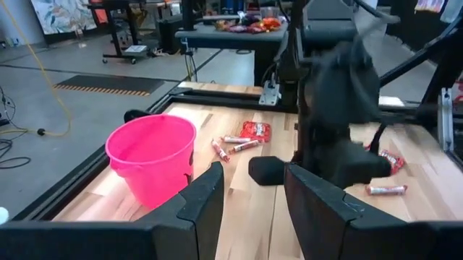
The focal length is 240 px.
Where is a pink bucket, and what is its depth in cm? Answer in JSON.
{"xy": [150, 144], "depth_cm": 46.2}
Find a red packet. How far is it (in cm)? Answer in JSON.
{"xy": [256, 131], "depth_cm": 60.5}
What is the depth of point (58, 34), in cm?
505.8
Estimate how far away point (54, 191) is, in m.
1.597
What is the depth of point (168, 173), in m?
0.361
